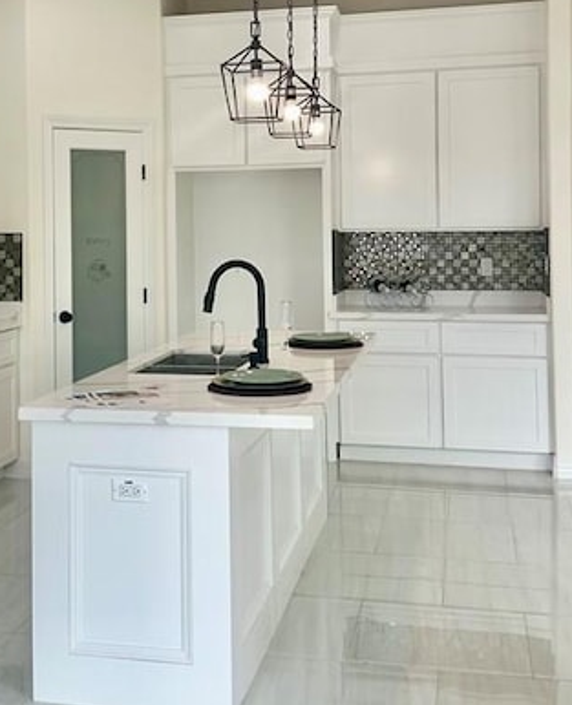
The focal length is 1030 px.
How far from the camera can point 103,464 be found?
305cm

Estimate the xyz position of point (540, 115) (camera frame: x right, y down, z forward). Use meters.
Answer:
(1.48, -1.39, 6.14)

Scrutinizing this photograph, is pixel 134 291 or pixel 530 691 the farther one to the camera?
pixel 134 291

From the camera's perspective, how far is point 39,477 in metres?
3.09

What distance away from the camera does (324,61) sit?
6132 millimetres

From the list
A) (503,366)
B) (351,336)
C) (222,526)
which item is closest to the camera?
(222,526)

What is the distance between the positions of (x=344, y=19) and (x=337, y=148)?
0.78 m

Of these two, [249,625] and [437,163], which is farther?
[437,163]

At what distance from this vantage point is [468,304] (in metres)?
6.70

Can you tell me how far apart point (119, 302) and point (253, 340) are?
6.86 ft

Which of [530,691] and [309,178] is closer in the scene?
[530,691]

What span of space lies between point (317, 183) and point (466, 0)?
4.87ft

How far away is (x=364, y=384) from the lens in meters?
6.21

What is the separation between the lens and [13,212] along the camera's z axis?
225 inches

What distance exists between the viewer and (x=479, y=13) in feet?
20.1

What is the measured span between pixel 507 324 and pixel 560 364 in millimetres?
359

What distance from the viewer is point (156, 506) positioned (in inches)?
119

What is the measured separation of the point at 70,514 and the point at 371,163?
3.83 metres

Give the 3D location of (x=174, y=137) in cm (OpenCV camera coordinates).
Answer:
(-69, -133, 626)

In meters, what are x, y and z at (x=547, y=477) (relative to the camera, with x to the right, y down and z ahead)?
(1.45, 0.69, 6.01)

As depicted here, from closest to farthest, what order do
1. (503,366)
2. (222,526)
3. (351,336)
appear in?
1. (222,526)
2. (351,336)
3. (503,366)

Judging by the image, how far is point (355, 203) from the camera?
251 inches

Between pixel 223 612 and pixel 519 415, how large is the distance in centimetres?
342
